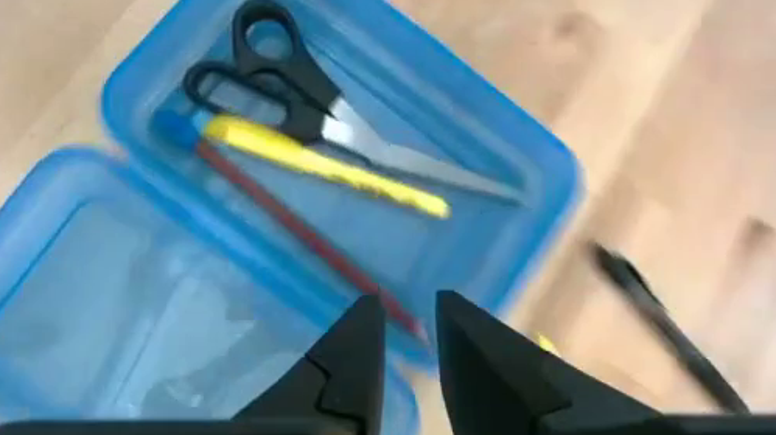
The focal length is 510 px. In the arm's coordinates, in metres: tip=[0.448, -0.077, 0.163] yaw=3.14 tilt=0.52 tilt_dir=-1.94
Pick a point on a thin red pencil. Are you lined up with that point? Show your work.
Thin red pencil: at (308, 238)
Going straight down, the gripper lands at: (319, 296)
Gap right in the image ≈ -0.005 m
Gap up in the image ≈ 0.030 m
Image right, in the arm's axes = (cos(yaw), sin(yaw)) = (cos(3.14), sin(3.14)) = (-1.000, 0.002)
Image up, in the arm's axes = (-sin(yaw), cos(yaw)) = (-0.002, -1.000)
Move = gap right · image right + gap up · image up = -0.005 · (-1.000, 0.002) + 0.030 · (-0.002, -1.000) = (0.005, -0.030) m
Target = tip + move = (0.448, -0.077) + (0.005, -0.030) = (0.453, -0.107) m
Distance to move = √(0.005² + (-0.030)²) = 0.030 m
Lined up (within 0.02 m)? 0.030 ≥ 0.02, so no
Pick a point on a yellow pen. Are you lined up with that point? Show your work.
Yellow pen: at (324, 162)
Going straight down, the gripper lands at: (319, 296)
Gap right in the image ≈ 0.002 m
Gap up in the image ≈ 0.069 m
Image right, in the arm's axes = (cos(yaw), sin(yaw)) = (cos(3.14), sin(3.14)) = (-1.000, 0.002)
Image up, in the arm's axes = (-sin(yaw), cos(yaw)) = (-0.002, -1.000)
Move = gap right · image right + gap up · image up = 0.002 · (-1.000, 0.002) + 0.069 · (-0.002, -1.000) = (-0.002, -0.069) m
Target = tip + move = (0.448, -0.077) + (-0.002, -0.069) = (0.446, -0.146) m
Distance to move = √((-0.002)² + (-0.069)²) = 0.069 m
Lined up (within 0.02 m)? 0.069 ≥ 0.02, so no
